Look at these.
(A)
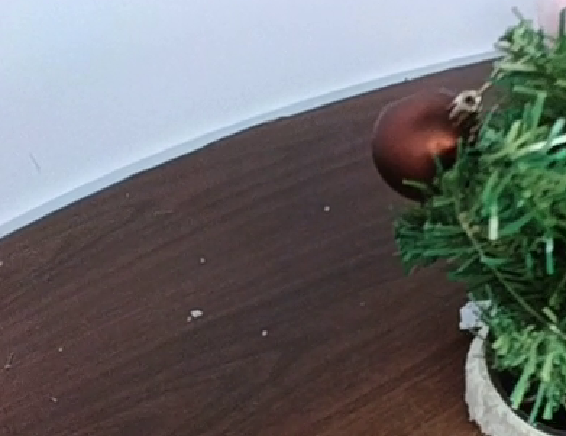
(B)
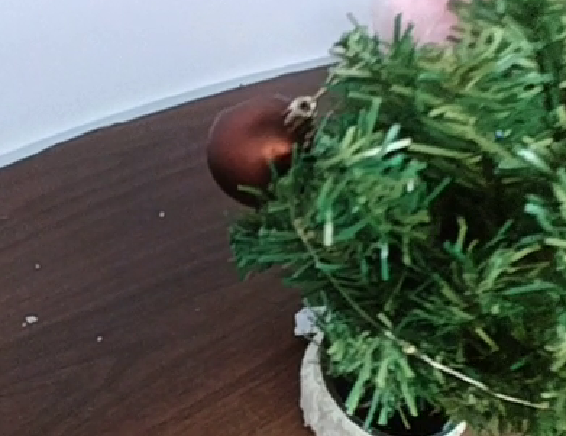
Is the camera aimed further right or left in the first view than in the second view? Left
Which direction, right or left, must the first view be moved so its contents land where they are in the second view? Left
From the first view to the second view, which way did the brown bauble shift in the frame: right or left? Left
